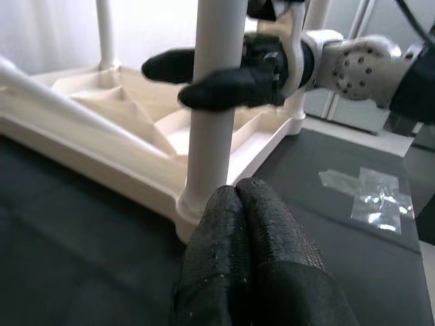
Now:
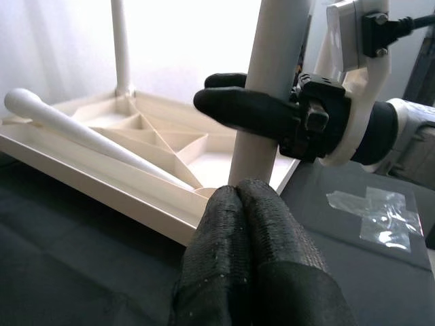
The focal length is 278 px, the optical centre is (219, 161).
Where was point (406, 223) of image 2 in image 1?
[398, 205]
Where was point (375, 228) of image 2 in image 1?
[367, 209]
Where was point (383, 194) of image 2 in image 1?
[376, 175]
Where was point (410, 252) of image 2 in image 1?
[401, 233]
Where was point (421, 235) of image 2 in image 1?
[412, 217]
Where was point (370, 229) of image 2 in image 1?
[362, 209]
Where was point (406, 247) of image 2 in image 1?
[396, 228]
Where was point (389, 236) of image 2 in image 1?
[381, 217]
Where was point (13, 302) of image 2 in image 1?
out of view
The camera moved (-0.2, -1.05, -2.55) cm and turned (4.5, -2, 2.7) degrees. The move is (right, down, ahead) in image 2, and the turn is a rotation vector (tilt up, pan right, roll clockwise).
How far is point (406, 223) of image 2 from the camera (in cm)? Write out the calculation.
In image 1: (398, 205)
Lens distortion: small
With the camera's turn undone = (398, 205) rotated by (-4.5, 2, -2.7) degrees = (417, 220)
Disparity in x = 417 - 406 = 11 px
Pixels from centre = 417 - 219 = 198 px
Depth = (focal length × move right - pixels from centre × move ahead) / disparity = (278 × (-0.2) - 198 × (-2.55)) / 11 = (-55.6 - (-504.9)) / 11 = 449.3 / 11 = 40.8 cm
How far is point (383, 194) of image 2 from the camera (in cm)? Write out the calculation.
In image 1: (376, 175)
Lens distortion: small
With the camera's turn undone = (376, 175) rotated by (-4.5, 2, -2.7) degrees = (391, 190)
Disparity in x = 391 - 383 = 8 px, too small to triangulate
Depth by eye ≈ 47.5 cm
